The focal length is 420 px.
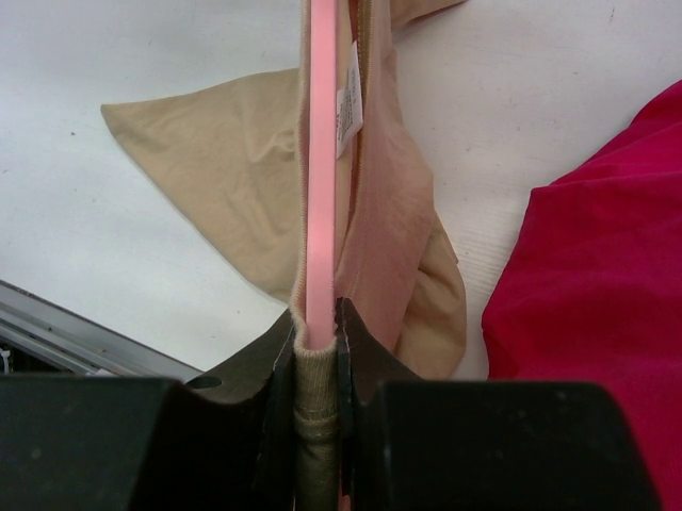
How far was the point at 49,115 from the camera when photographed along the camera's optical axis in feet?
1.817

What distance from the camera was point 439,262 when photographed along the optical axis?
35.8 centimetres

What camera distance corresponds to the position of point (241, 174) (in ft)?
1.486

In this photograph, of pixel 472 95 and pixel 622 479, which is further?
pixel 472 95

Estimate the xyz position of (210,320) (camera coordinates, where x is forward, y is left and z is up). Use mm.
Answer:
(435, 137, -62)

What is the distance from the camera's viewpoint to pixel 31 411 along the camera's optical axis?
0.106ft

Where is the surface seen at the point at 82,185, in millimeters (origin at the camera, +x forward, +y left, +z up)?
(518, 324, 95)

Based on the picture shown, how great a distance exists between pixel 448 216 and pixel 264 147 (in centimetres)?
20.9

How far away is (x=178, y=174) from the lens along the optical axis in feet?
1.559

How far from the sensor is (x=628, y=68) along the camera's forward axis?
14.16 inches

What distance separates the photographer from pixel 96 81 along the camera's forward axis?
1.771 ft

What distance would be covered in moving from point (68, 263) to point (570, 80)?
0.578 meters

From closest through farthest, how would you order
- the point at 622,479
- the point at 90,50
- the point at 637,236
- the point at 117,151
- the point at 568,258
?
the point at 622,479, the point at 637,236, the point at 568,258, the point at 117,151, the point at 90,50

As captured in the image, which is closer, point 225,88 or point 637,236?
point 637,236

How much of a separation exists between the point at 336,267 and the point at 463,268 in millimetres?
284

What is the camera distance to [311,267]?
0.345 feet

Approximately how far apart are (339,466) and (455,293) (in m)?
0.279

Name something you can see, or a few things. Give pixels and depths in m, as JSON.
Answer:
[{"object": "pink bar", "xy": [321, 160], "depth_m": 0.107}]
